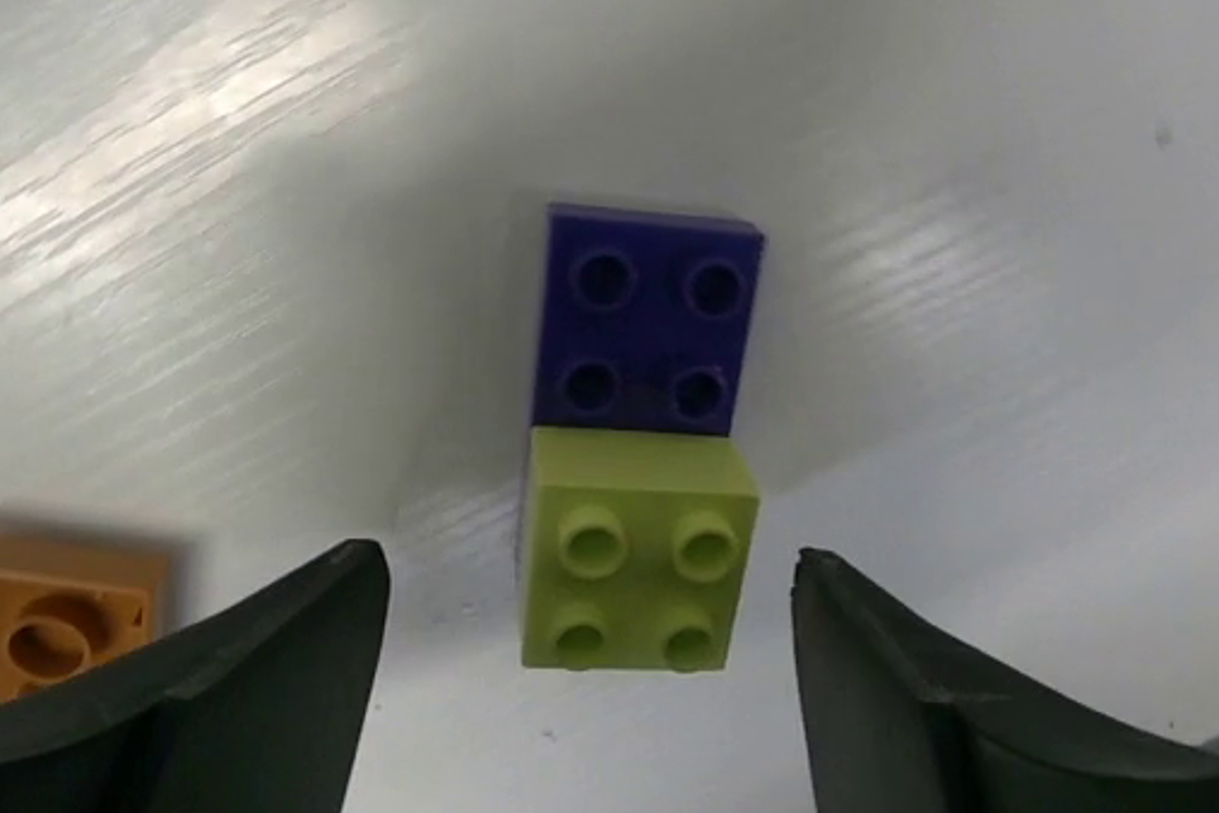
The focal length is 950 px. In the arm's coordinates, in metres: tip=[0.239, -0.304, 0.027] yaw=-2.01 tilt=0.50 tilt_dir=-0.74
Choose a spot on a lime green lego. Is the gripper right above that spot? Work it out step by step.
Lime green lego: pixel (640, 518)
Going straight down, the gripper lands at: (577, 566)
Offset right in the picture ≈ 0.007 m
Offset up in the picture ≈ 0.015 m
Picture right, in the arm's axes = (cos(yaw), sin(yaw)) = (cos(-2.01), sin(-2.01)) = (-0.425, -0.905)
Picture up, in the arm's axes = (-sin(yaw), cos(yaw)) = (0.905, -0.425)
Move = offset right × picture right + offset up × picture up = 0.007 × (-0.425, -0.905) + 0.015 × (0.905, -0.425) = (0.011, -0.013) m
Goal = tip + move = (0.239, -0.304) + (0.011, -0.013) = (0.250, -0.317) m
Length of the move = √(0.011² + (-0.013)²) = 0.017 m
Lined up (within 0.02 m)? 0.017 < 0.02, so yes
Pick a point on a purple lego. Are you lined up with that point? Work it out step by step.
Purple lego: pixel (650, 294)
Going straight down, the gripper lands at: (577, 566)
Offset right in the picture ≈ 0.011 m
Offset up in the picture ≈ 0.042 m
Picture right, in the arm's axes = (cos(yaw), sin(yaw)) = (cos(-2.01), sin(-2.01)) = (-0.425, -0.905)
Picture up, in the arm's axes = (-sin(yaw), cos(yaw)) = (0.905, -0.425)
Move = offset right × picture right + offset up × picture up = 0.011 × (-0.425, -0.905) + 0.042 × (0.905, -0.425) = (0.033, -0.028) m
Goal = tip + move = (0.239, -0.304) + (0.033, -0.028) = (0.272, -0.332) m
Length of the move = √(0.033² + (-0.028)²) = 0.043 m
Lined up (within 0.02 m)? 0.043 ≥ 0.02, so no
